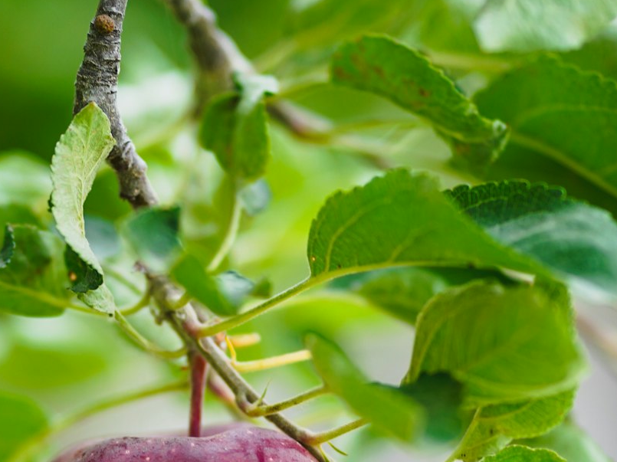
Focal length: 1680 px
sensor-to-tree branch at pixel <189, 9> distance: 17.2 inches
depth at the green leaf at pixel <469, 235>: 12.6 inches
further back: the spot at <302, 53> or the spot at <566, 276>: The spot at <302, 53>
3D distance between the tree branch at pixel <189, 9> and the apple stem at pixel <197, 391>: 4.4 inches
3D dist the thin stem at pixel <247, 393> to the green leaf at pixel <469, 235>: 2.6 inches
the apple stem at pixel <197, 391> depth (from camera): 15.2 inches
direct distance the spot at <517, 317>–the spot at <302, 53>: 9.8 inches
